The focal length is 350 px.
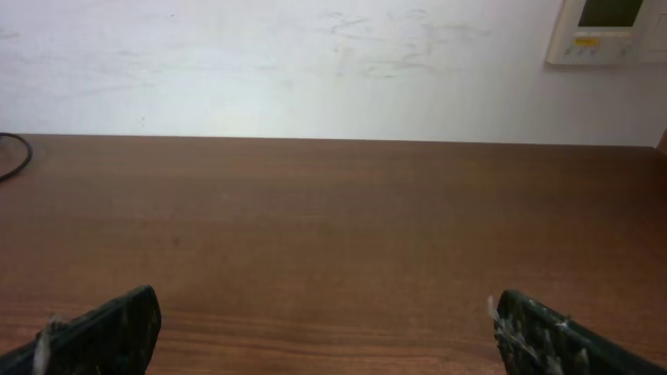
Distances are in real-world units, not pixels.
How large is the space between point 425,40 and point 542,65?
194mm

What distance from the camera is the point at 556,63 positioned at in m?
0.542

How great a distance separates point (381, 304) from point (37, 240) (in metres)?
0.377

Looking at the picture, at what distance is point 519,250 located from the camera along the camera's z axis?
37.5 centimetres

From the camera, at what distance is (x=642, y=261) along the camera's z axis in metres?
0.362

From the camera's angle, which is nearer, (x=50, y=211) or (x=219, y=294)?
(x=219, y=294)

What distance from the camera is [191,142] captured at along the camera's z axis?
60.5 centimetres

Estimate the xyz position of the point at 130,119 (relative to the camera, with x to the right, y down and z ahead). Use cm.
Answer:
(-36.9, -12.3, 61.5)

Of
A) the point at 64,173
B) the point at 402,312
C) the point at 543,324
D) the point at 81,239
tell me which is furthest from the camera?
the point at 64,173

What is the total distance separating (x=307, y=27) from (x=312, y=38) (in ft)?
0.061

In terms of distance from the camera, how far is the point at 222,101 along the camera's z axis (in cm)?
59.4

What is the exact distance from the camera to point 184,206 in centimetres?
43.4

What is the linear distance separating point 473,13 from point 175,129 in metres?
0.532

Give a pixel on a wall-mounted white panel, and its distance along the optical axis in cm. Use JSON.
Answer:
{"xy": [614, 27], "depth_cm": 51.2}

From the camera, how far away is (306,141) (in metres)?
0.616

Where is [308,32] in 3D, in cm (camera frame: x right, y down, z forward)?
(-3.9, -24.2, 53.5)

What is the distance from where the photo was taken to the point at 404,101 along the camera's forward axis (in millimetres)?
587

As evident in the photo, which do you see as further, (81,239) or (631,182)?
(631,182)
